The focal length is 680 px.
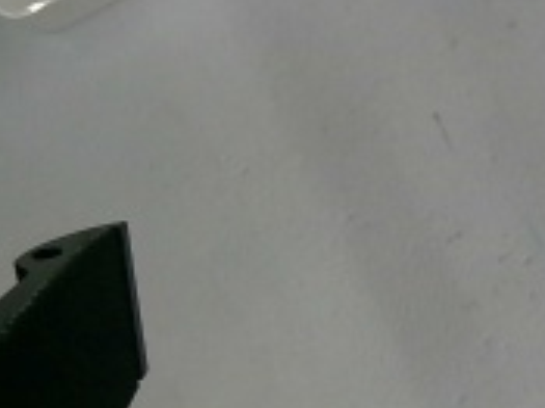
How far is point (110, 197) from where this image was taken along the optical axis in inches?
9.69

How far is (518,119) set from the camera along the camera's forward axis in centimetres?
23.5

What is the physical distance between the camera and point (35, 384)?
7.8 centimetres

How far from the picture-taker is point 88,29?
0.238m

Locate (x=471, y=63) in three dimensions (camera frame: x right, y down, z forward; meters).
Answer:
(0.071, -0.050, 0.233)

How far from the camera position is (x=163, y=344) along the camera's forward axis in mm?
253

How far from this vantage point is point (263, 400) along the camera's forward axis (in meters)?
0.254

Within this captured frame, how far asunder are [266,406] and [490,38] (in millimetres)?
157

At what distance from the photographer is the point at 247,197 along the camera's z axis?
0.244 m

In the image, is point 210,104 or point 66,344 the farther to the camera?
point 210,104

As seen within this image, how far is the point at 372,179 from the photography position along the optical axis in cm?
24.1

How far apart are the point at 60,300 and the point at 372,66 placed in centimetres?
17.3

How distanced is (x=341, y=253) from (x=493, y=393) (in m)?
0.081

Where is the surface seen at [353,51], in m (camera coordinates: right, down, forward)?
(0.029, -0.053, 0.235)

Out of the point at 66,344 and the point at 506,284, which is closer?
the point at 66,344

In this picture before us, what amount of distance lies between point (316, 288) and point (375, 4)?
0.337 ft

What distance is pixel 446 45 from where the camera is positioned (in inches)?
9.17

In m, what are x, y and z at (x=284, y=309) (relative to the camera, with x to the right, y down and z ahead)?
(0.005, 0.039, 0.249)

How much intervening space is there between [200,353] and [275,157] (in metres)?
0.076

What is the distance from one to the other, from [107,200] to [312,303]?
8.0 centimetres
